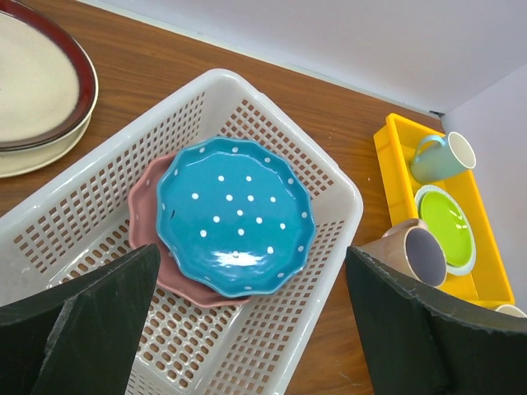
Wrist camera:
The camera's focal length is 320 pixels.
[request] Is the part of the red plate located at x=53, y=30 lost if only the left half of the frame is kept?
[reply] No
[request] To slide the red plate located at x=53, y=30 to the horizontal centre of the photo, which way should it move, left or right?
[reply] Right
